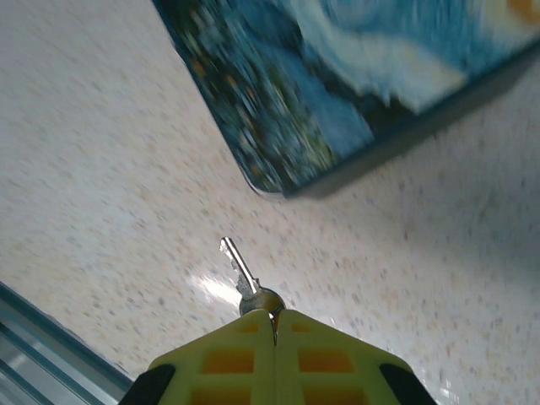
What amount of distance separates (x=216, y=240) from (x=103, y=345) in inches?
5.10

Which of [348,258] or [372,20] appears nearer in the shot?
[372,20]

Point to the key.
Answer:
(245, 274)

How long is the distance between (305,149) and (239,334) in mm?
70

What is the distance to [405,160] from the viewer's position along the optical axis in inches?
7.03

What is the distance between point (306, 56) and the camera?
122mm

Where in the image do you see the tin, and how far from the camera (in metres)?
[337, 76], 0.118 metres

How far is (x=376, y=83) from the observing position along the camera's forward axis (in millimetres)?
113

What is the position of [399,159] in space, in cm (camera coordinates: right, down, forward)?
(7.0, -2.5, 18.0)

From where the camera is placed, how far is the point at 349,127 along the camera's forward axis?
0.380ft

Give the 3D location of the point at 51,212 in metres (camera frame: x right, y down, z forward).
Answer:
(-0.184, 0.005, 0.273)

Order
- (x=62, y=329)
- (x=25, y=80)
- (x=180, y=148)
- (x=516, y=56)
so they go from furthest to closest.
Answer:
(x=25, y=80), (x=62, y=329), (x=180, y=148), (x=516, y=56)

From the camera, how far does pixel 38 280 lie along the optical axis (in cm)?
27.7

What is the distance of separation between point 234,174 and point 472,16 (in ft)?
0.481

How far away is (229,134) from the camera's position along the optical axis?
0.133 meters

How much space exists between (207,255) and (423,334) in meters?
0.136

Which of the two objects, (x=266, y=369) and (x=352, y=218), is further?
(x=352, y=218)

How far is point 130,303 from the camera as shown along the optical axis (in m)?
0.242

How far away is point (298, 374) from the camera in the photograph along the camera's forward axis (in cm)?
6.1
